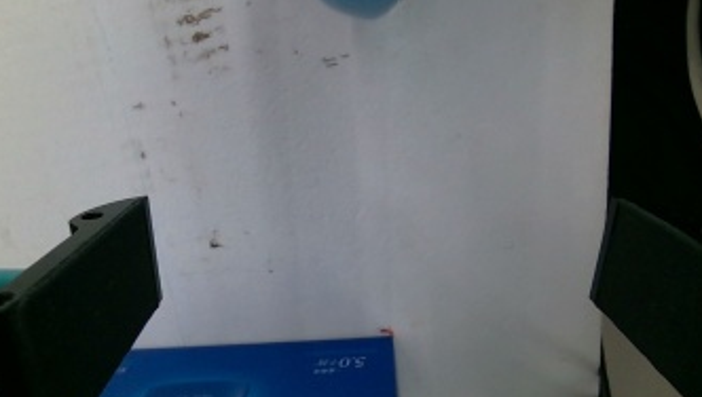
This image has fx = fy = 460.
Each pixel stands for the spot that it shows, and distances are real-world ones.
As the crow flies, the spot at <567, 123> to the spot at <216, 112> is 8.6 inches.
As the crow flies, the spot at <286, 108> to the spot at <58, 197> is 6.8 inches.
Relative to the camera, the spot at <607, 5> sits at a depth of 10.4 inches.
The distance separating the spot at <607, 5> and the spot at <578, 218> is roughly 5.0 inches.
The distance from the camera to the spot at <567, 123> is 11.2 inches.
